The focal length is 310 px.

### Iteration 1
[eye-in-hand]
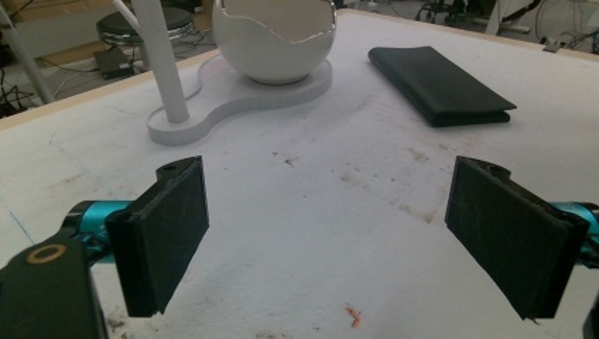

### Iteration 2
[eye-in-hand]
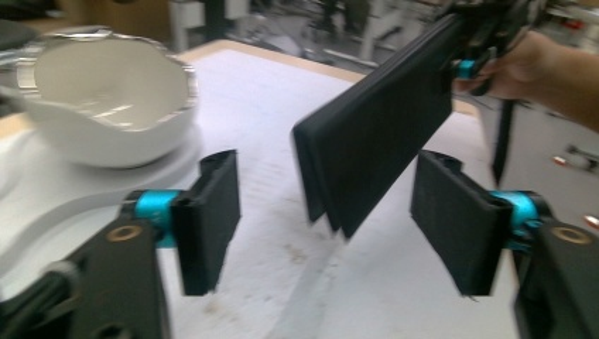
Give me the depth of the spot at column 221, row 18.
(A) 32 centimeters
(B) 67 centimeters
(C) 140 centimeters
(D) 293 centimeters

C

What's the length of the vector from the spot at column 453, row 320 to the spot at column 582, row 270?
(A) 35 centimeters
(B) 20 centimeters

B

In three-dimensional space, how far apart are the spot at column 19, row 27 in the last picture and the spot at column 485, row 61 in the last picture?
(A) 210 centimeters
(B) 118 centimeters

B

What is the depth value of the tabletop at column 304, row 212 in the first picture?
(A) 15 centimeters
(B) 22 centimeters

B

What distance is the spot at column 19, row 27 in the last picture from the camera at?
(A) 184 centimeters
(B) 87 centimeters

B

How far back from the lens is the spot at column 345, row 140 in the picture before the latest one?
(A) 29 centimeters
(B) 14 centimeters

A

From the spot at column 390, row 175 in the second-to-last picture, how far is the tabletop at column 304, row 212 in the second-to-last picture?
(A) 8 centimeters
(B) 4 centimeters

A

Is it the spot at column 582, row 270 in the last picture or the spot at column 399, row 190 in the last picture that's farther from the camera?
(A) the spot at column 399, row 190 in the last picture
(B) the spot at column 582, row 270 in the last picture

A

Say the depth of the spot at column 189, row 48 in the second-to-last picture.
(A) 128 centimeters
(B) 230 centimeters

B

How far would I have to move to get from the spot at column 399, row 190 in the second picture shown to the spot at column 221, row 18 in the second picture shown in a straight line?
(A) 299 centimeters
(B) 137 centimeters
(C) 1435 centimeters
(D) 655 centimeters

B

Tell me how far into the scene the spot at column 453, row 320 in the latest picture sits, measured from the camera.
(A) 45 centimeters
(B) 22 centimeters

B

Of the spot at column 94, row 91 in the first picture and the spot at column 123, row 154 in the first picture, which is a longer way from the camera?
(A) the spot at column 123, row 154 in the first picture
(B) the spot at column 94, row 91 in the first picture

B

